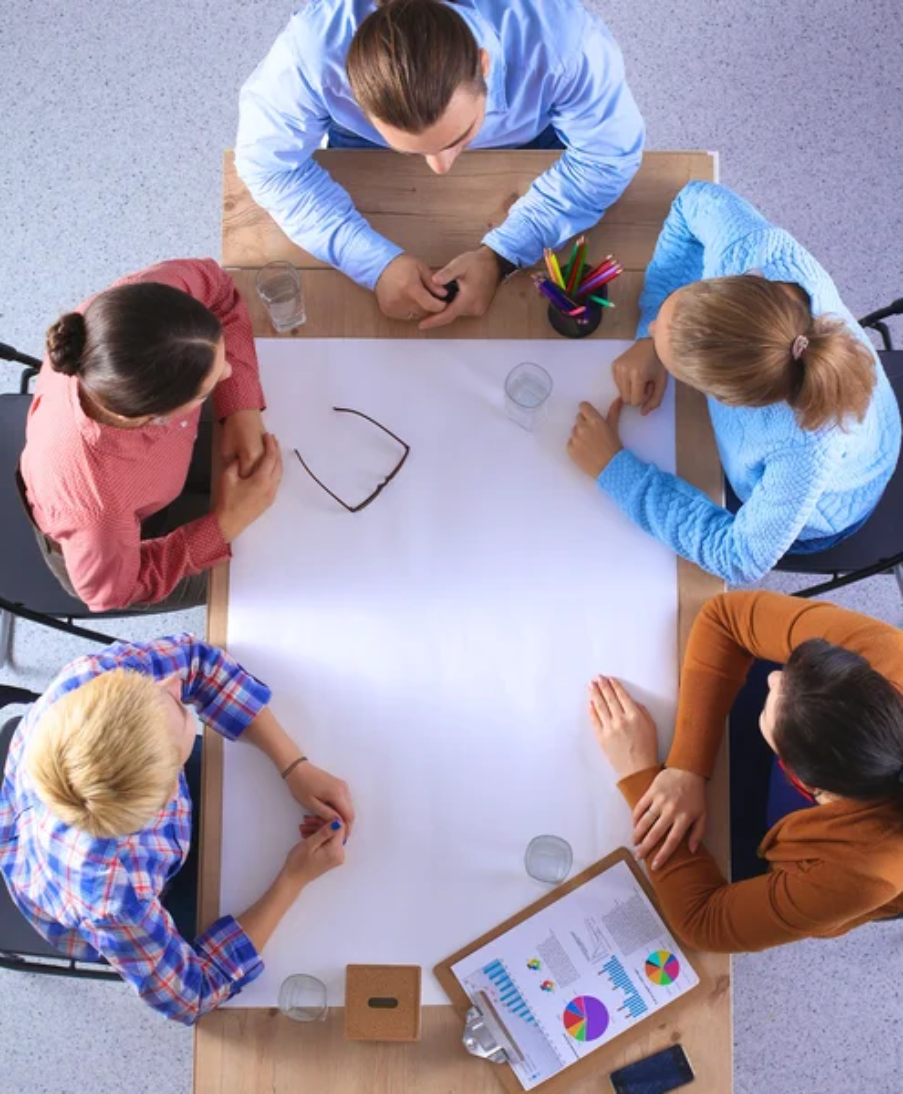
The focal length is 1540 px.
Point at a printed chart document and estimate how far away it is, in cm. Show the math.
Pixel: (577, 974)
Opposite edges: (500, 1020), (663, 921)
Size in pixels = √((663 - 500)² + (1020 - 921)²) = 191 px
Actual size ≈ 26.9 cm
Depth = focal length × actual size / size in pixels = 1540 × 26.9 / 191 = 216.9 cm
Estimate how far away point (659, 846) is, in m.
2.206
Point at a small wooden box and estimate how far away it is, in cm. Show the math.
Pixel: (382, 1003)
Opposite edges: (380, 1040), (384, 965)
Size in pixels = √((384 - 380)² + (1040 - 965)²) = 75 px
Actual size ≈ 10.5 cm
Depth = focal length × actual size / size in pixels = 1540 × 10.5 / 75 = 215.6 cm
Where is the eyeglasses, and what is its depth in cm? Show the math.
Pixel: (382, 484)
Opposite edges: (332, 496), (389, 429)
Size in pixels = √((389 - 332)² + (496 - 429)²) = 88 px
Actual size ≈ 13.2 cm
Depth = focal length × actual size / size in pixels = 1540 × 13.2 / 88 = 231.0 cm
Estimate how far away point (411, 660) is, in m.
2.265
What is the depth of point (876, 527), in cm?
260.3
